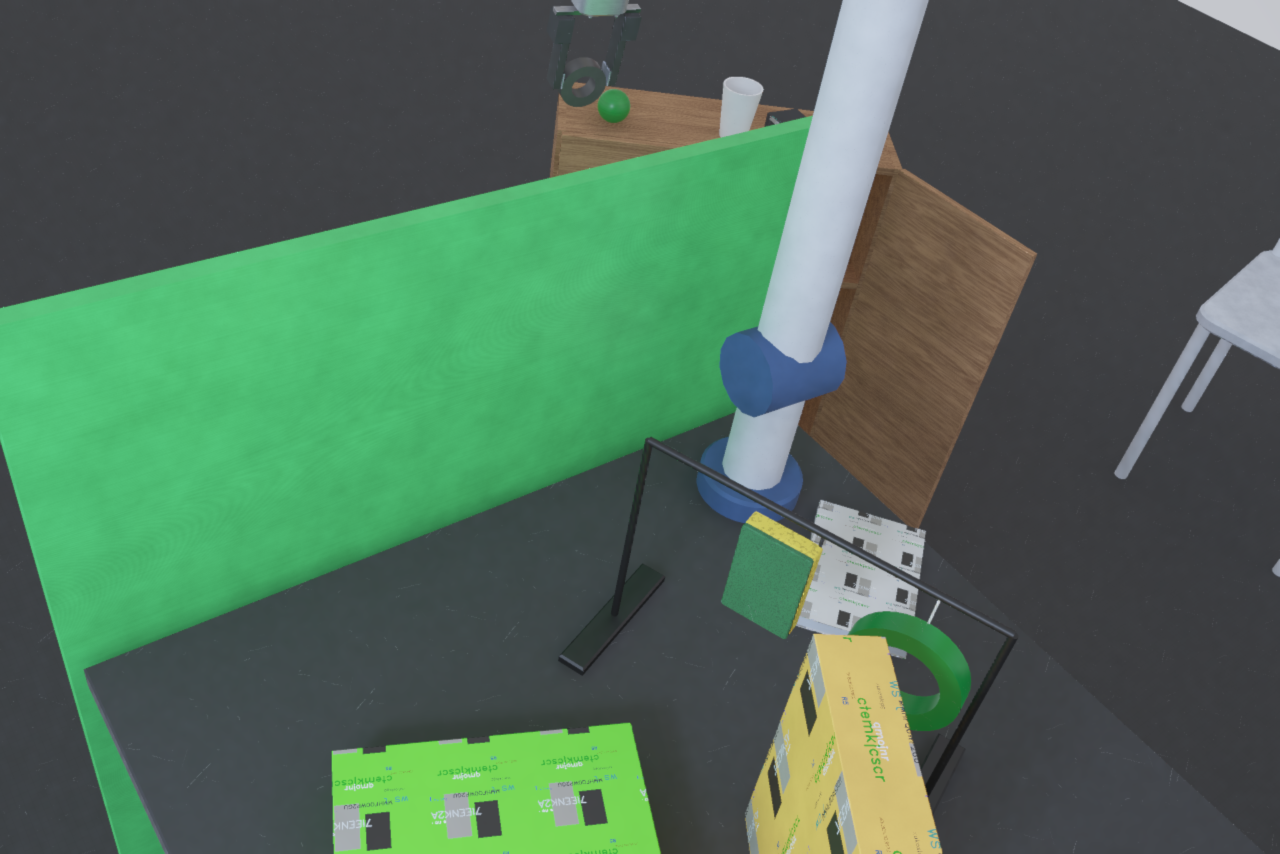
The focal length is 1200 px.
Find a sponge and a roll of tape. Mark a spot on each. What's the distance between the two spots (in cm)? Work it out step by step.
Sponge: pixel (771, 574), depth: about 106.3 cm
Roll of tape: pixel (589, 89), depth: about 152.3 cm
Difference in the image plane: about 58.8 cm
Depth difference = 152.3 - 106.3 = 46.0 cm
Total distance = sqrt(difference in the image plane^2 + depth difference^2) = sqrt(58.8^2 + 46.0^2) = 74.7 cm
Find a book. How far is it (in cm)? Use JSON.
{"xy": [856, 579], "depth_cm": 133.5}
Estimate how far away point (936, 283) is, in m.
2.12
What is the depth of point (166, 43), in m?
3.62
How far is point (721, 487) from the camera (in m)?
1.39
